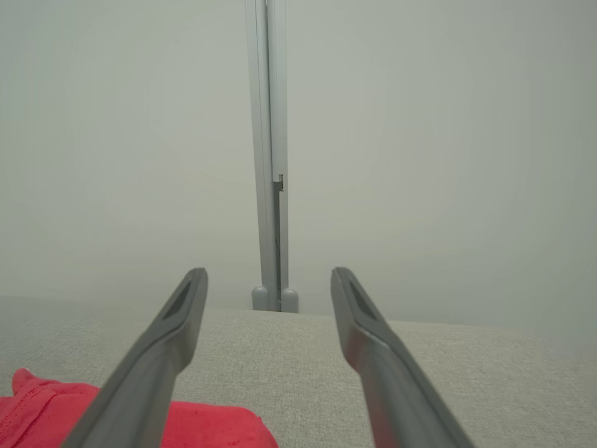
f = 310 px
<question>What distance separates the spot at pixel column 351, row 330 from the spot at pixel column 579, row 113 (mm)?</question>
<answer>Around 683 millimetres</answer>
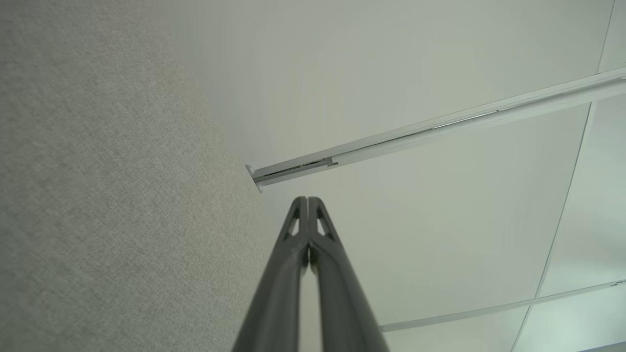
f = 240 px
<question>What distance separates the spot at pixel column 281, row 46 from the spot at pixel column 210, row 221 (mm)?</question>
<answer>Around 499 millimetres</answer>
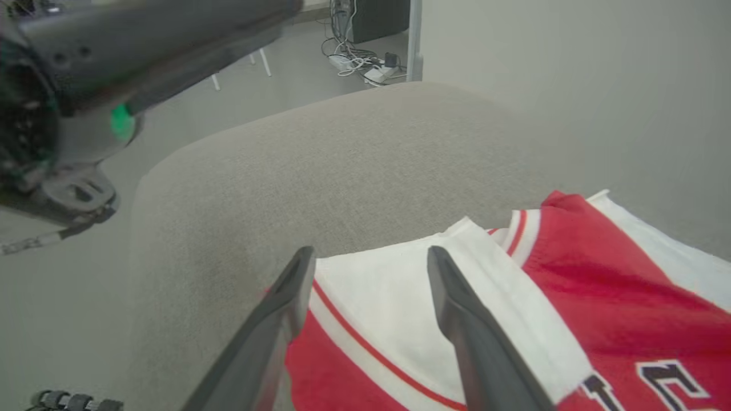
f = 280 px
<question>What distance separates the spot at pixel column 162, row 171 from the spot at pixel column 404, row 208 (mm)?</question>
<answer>Around 274 millimetres</answer>
